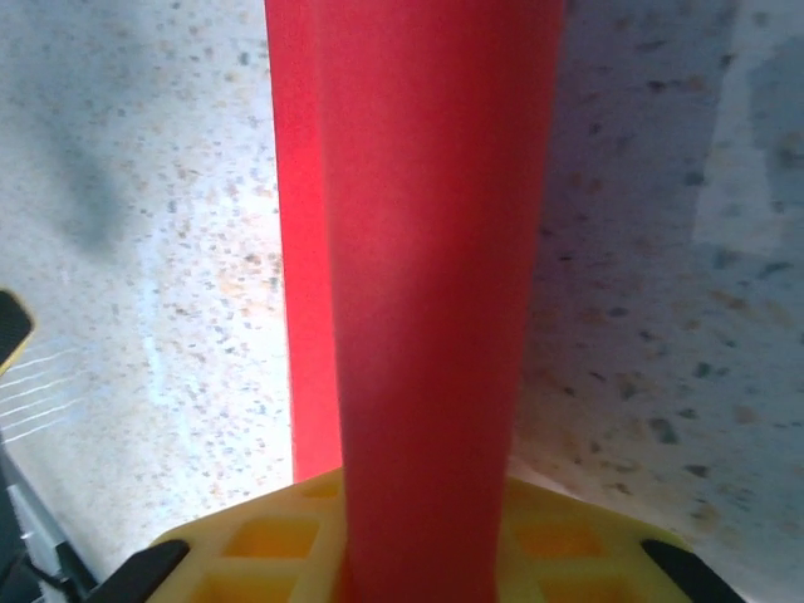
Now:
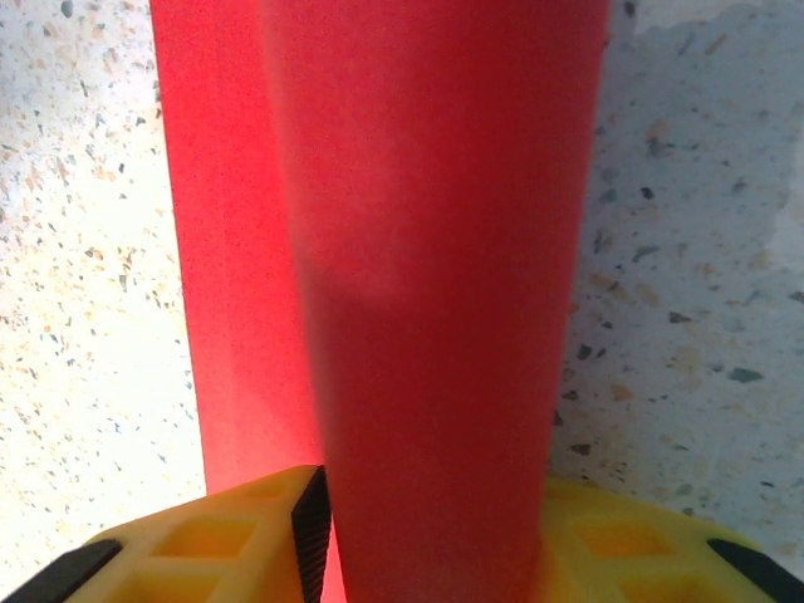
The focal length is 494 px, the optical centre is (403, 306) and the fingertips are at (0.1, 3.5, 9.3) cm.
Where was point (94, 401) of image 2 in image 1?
[246, 385]
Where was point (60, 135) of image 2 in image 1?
[233, 160]
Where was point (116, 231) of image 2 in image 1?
[271, 240]
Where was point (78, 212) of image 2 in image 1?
[242, 224]
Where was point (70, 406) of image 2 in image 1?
[227, 387]
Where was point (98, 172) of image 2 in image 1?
[259, 191]
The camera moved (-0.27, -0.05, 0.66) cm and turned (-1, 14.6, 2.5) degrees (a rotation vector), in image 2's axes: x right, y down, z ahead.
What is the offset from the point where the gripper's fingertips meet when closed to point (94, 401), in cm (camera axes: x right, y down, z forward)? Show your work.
In image 1: (246, 385)
Lens distortion: small
Corrected for the turn = (246, 385) rotated by (1, -14.6, -2.5) degrees = (96, 396)
Disparity in y = 396 − 401 = -5 px, too small to triangulate
Depth by eye ≈ 13.9 cm
Right of the camera = (x − centre x) × depth ÷ focal length = (94 − 403) × 13.9 ÷ 494 = -8.7 cm
Down from the camera = (y − centre y) × depth ÷ focal length = (401 − 306) × 13.9 ÷ 494 = 2.7 cm
Offset = (right, down, depth) − fingertips = (-8.7, 2.7, 13.9) − (0.1, 3.5, 9.3) = (-8.8, -0.8, 4.6) cm
If I closed now, would that point be between the fingertips? no
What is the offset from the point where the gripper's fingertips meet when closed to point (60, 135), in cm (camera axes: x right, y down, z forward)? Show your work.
In image 1: (233, 160)
Lens distortion: small
Corrected for the turn = (233, 160) rotated by (1, -14.6, -2.5) degrees = (66, 141)
Disparity in x = 66 − 60 = 6 px, too small to triangulate
Depth by eye ≈ 11.0 cm
Right of the camera ≈ -7.8 cm
Down from the camera ≈ -3.9 cm
Offset = (right, down, depth) − fingertips = (-7.8, -3.9, 11.0) − (0.1, 3.5, 9.3) = (-7.9, -7.4, 1.7) cm
If I closed now, would that point be between the fingertips? no
